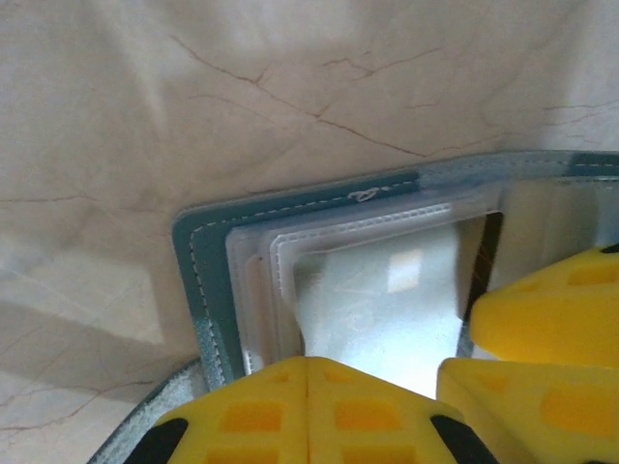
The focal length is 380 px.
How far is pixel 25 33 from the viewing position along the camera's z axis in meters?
0.058

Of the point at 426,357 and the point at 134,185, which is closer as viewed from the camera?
the point at 134,185

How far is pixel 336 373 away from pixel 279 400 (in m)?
0.015

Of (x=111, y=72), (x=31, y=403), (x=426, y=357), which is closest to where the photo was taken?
(x=111, y=72)

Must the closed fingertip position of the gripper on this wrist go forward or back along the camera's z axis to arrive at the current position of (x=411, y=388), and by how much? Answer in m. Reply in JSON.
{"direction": "forward", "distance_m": 0.021}

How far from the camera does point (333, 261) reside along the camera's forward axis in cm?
8.8

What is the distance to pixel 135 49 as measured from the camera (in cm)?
6.3

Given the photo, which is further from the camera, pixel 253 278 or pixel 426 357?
pixel 426 357

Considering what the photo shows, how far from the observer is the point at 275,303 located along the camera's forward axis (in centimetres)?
8.4

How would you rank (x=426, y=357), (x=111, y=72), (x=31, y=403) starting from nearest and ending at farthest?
1. (x=111, y=72)
2. (x=31, y=403)
3. (x=426, y=357)

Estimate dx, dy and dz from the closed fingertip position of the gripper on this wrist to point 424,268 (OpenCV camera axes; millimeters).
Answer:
(30, -26, 4)

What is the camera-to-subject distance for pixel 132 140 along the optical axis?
0.069 meters

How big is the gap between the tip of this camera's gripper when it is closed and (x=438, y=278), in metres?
0.042

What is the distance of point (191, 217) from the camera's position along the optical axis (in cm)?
7.8

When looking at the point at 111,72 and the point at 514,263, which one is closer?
the point at 111,72

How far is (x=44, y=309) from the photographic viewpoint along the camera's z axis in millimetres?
78

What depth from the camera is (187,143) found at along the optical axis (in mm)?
73

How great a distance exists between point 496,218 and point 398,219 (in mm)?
30

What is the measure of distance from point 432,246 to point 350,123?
1.47 inches

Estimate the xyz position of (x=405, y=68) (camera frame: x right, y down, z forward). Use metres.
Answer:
(0.022, -0.035, 0.081)

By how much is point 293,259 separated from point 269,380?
2.5 cm

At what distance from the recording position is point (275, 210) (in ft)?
0.270

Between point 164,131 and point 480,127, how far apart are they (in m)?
0.074

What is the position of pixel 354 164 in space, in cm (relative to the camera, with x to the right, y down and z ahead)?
(1.2, -1.6, 8.7)

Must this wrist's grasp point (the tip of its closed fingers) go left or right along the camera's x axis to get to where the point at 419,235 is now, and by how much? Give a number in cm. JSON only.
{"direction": "right", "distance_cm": 2.7}

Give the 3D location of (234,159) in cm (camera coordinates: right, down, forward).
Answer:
(-1.4, -1.5, 7.7)

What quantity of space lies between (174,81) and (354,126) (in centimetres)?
3.8
